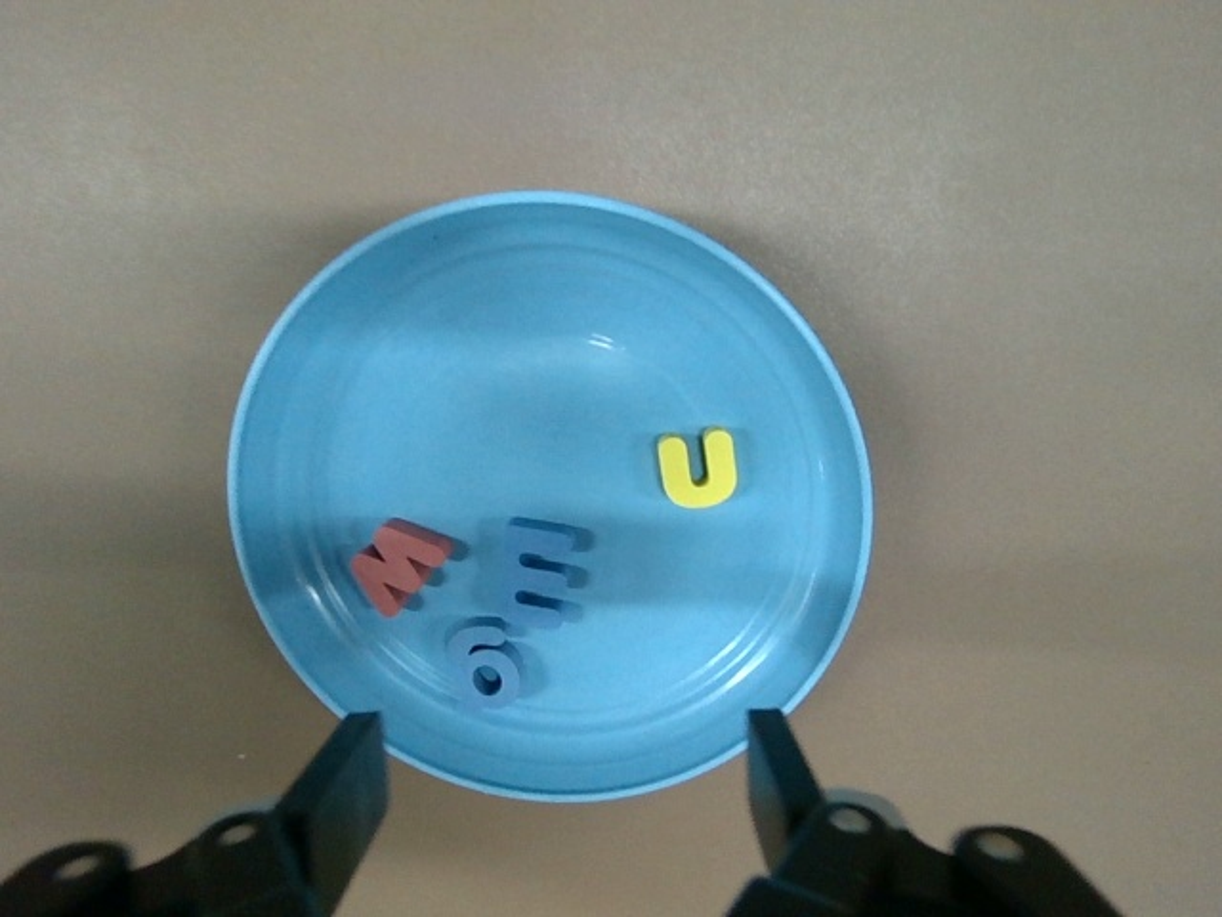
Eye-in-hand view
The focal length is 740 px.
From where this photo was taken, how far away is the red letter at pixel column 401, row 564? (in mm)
248 mm

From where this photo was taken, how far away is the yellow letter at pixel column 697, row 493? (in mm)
234 mm

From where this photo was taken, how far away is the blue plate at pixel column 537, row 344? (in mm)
232 mm

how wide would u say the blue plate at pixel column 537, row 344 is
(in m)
0.195 m

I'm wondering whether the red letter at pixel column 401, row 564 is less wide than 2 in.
yes

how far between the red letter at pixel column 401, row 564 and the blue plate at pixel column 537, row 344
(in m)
0.087 m

